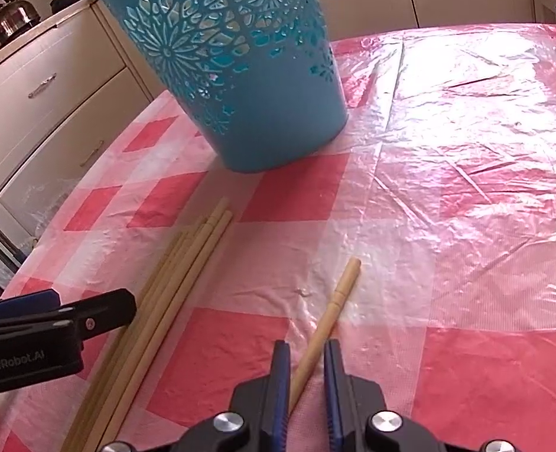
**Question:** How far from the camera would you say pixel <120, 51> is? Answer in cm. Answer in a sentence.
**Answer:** The depth of pixel <120, 51> is 129.4 cm.

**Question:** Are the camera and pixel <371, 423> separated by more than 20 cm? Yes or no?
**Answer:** No

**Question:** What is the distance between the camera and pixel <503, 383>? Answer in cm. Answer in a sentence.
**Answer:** Measured from the camera, pixel <503, 383> is 9.0 cm away.

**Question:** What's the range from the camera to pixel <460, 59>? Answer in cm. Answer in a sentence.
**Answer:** Pixel <460, 59> lies at roughly 24.7 cm from the camera.

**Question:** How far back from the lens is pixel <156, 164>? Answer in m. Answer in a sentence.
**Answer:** From the lens, pixel <156, 164> is about 0.319 m away.

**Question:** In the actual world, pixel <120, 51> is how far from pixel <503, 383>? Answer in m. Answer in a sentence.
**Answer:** distance from pixel <120, 51> to pixel <503, 383> is roughly 1.617 m

